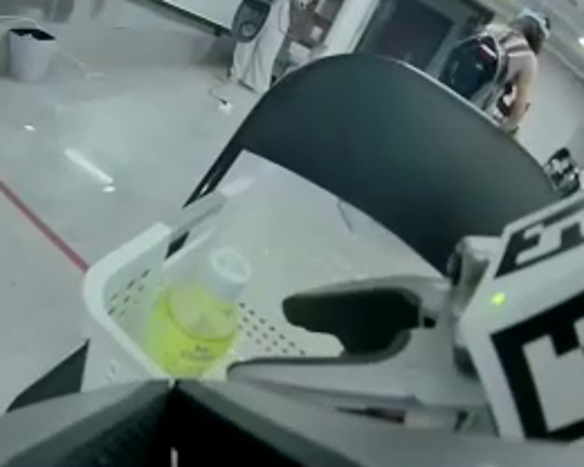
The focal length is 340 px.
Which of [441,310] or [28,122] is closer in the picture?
[441,310]

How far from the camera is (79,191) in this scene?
101.3cm

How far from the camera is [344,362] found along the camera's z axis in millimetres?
165

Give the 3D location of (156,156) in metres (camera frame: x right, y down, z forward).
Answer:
(-0.614, -0.365, 1.454)

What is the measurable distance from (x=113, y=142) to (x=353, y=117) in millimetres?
1309

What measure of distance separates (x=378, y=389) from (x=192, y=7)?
15.864ft

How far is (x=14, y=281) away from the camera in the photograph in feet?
2.15

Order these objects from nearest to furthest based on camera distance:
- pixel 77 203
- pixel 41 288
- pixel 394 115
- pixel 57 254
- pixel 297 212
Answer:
pixel 297 212 → pixel 394 115 → pixel 41 288 → pixel 57 254 → pixel 77 203

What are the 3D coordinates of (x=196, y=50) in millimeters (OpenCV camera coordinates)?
(-890, -1921, 3149)

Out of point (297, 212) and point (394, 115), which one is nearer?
point (297, 212)

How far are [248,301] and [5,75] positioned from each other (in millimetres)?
1943

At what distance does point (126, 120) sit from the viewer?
157.3 cm

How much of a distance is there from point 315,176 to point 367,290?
229 millimetres

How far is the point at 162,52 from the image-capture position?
2633 millimetres

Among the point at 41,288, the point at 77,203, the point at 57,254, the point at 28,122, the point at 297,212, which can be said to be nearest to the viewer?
the point at 297,212

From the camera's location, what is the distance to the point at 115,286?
17.8cm

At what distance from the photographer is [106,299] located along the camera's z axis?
0.17m

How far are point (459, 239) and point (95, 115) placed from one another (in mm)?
1675

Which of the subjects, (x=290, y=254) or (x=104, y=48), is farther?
(x=104, y=48)

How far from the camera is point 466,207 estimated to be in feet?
1.37

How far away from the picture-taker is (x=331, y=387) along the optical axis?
0.507 ft

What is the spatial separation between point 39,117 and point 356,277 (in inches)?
60.79

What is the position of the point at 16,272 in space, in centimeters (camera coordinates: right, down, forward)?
(-69.4, 11.7, 67.6)
